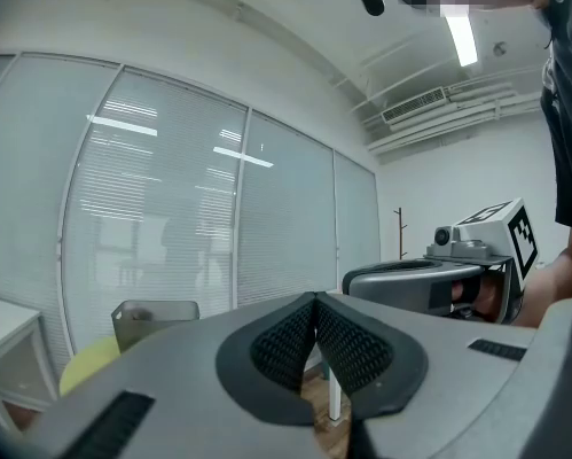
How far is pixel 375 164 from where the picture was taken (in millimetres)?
2525

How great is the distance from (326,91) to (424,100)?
1350 mm

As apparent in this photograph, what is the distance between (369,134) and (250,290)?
300.4 centimetres

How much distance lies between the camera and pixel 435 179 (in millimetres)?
1935

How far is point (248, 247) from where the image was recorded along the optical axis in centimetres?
127.6

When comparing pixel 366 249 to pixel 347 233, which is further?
pixel 366 249

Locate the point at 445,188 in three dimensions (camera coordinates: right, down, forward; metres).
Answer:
(2.280, -0.541, 1.823)

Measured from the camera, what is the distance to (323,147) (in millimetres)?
1824

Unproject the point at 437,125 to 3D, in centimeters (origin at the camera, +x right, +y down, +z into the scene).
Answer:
(203.8, -139.8, 156.2)

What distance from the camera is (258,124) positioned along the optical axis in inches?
53.56

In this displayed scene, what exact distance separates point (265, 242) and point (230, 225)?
0.970 feet

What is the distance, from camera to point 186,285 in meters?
1.029

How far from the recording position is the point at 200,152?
3.605ft

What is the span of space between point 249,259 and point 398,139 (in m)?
2.611

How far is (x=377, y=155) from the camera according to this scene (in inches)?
102.45

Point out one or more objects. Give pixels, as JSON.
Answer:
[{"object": "basket", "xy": [154, 318]}]

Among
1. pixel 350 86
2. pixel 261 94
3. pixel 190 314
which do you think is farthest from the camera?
pixel 350 86
